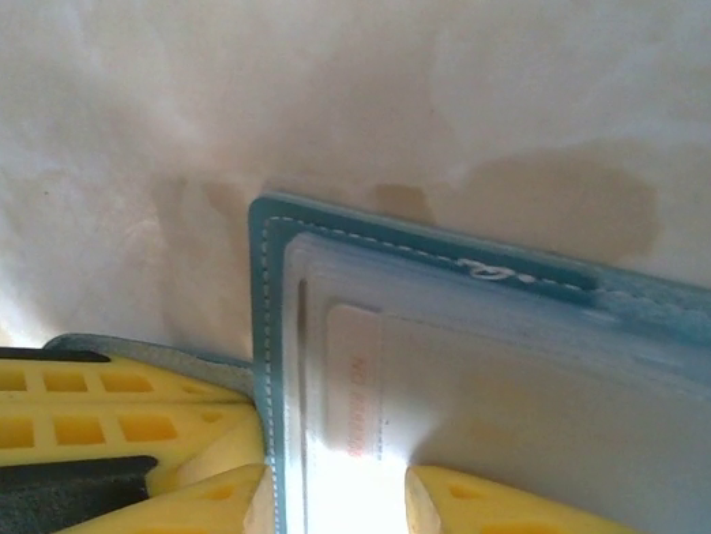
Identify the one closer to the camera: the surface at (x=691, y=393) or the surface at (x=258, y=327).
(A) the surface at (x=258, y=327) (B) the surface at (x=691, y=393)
B
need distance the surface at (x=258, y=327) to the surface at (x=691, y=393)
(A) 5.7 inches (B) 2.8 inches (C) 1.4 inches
B
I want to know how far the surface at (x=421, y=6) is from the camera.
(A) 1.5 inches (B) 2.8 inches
B
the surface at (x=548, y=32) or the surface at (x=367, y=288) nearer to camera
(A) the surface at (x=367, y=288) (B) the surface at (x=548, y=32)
B
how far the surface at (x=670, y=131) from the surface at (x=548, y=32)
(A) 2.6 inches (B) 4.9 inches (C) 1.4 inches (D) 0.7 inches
D
